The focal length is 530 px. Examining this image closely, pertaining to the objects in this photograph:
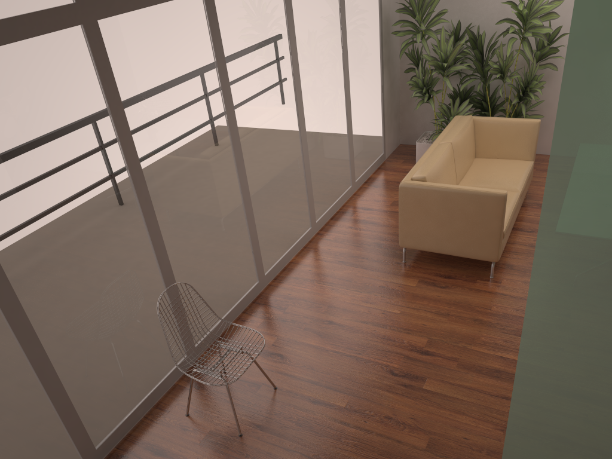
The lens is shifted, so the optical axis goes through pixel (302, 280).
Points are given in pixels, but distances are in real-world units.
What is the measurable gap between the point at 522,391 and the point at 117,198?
2.41m

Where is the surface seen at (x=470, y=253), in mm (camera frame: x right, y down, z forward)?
(1432, -235, 4482)

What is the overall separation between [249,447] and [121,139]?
2.02 m

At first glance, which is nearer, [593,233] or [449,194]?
[593,233]

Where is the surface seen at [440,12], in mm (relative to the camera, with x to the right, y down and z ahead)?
(1496, -2906, 5709)

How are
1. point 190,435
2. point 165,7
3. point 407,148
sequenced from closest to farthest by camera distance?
point 165,7 < point 190,435 < point 407,148

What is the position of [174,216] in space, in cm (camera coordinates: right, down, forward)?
(-86, -43, 355)

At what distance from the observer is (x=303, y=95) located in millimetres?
4754

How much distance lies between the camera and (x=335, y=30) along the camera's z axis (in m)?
5.05

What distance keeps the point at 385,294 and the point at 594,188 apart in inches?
109

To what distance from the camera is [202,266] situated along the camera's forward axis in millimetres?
3922

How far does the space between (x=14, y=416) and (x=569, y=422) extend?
273cm

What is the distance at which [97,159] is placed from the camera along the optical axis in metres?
2.91

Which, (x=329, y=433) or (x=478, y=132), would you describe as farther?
(x=478, y=132)

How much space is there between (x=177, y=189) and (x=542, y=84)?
424 cm

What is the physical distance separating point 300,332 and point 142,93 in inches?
82.4

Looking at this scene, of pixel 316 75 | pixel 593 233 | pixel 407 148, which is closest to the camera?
pixel 593 233

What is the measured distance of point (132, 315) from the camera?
3374mm

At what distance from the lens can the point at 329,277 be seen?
190 inches

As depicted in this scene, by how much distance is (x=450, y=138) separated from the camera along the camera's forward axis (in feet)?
16.5

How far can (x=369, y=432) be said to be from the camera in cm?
333

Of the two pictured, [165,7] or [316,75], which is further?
[316,75]

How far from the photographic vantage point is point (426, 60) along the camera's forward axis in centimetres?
618
